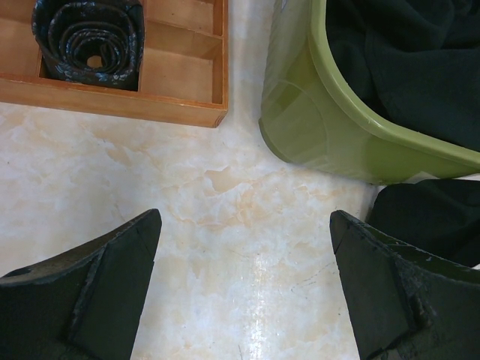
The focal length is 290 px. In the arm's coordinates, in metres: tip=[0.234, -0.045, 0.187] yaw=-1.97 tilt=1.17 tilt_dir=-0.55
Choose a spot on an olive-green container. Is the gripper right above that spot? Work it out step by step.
Olive-green container: pixel (317, 125)
Where the gripper would land: (192, 241)
Error right in the image ≈ 0.085 m
Error up in the image ≈ 0.094 m
Image right, in the arm's axes = (cos(yaw), sin(yaw)) = (cos(-1.97), sin(-1.97)) = (-0.389, -0.921)
Image up, in the arm's axes = (-sin(yaw), cos(yaw)) = (0.921, -0.389)
Move = error right × image right + error up × image up = 0.085 × (-0.389, -0.921) + 0.094 × (0.921, -0.389) = (0.054, -0.115) m
New position = tip + move = (0.234, -0.045) + (0.054, -0.115) = (0.288, -0.160) m
Distance to move = √(0.054² + (-0.115)²) = 0.127 m
Lined up (within 0.02 m)? 0.127 ≥ 0.02, so no
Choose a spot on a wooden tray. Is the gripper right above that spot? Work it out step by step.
Wooden tray: pixel (184, 73)
Where the gripper would land: (192, 241)
Error right in the image ≈ -0.022 m
Error up in the image ≈ 0.194 m
Image right, in the arm's axes = (cos(yaw), sin(yaw)) = (cos(-1.97), sin(-1.97)) = (-0.389, -0.921)
Image up, in the arm's axes = (-sin(yaw), cos(yaw)) = (0.921, -0.389)
Move = error right × image right + error up × image up = -0.022 × (-0.389, -0.921) + 0.194 × (0.921, -0.389) = (0.187, -0.055) m
New position = tip + move = (0.234, -0.045) + (0.187, -0.055) = (0.421, -0.100) m
Distance to move = √(0.187² + (-0.055)²) = 0.195 m
Lined up (within 0.02 m)? 0.195 ≥ 0.02, so no
